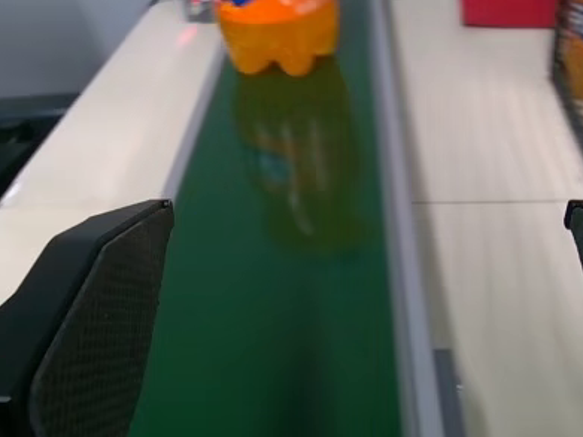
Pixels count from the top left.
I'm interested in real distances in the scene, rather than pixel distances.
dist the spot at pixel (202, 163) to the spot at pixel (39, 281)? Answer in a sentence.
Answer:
It comes to 0.180 m.
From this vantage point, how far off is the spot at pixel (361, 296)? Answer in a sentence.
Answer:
The depth is 0.183 m.
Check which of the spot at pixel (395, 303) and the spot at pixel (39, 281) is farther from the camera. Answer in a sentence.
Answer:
I'd go with the spot at pixel (395, 303).
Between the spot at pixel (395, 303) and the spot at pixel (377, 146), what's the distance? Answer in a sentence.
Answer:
They're about 0.083 m apart.
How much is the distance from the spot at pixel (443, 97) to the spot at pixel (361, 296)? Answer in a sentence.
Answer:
My estimate is 0.255 m.
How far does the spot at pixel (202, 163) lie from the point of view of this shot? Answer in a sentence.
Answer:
I'd estimate 0.247 m.
